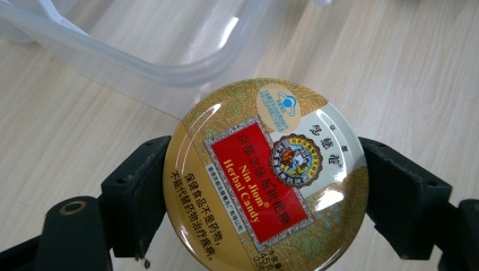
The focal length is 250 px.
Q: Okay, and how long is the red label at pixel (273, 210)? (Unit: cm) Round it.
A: Probably 3 cm.
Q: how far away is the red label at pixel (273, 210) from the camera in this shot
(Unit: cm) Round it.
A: Its depth is about 7 cm.
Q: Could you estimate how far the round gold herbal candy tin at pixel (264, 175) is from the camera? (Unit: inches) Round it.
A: 3 in, roughly.
